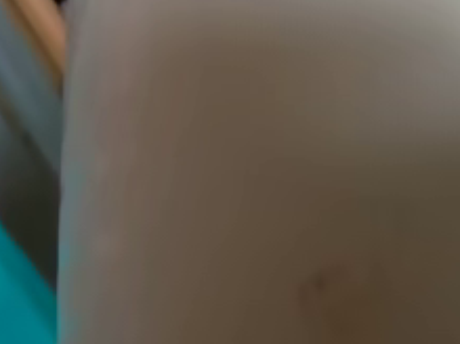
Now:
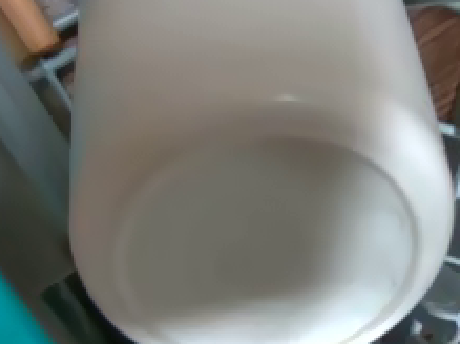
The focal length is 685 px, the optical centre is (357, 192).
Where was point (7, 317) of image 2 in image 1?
[38, 333]
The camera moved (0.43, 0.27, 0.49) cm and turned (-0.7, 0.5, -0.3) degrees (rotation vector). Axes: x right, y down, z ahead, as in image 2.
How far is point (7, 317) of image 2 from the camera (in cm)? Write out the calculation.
Same point in image 1: (38, 333)
Lens distortion: small
With the camera's turn undone = (38, 333) rotated by (0.7, -0.5, 0.3) degrees = (31, 323)
Disparity in x = 31 - 7 = 24 px
Pixels from centre = 31 - 357 = -326 px
Depth = (focal length * move right - pixels from centre * move ahead) / disparity = (685 * 0.43 - (-326) * 0.49) / 24 = (294.55 - (-159.74)) / 24 = 454.29 / 24 = 18.9 cm
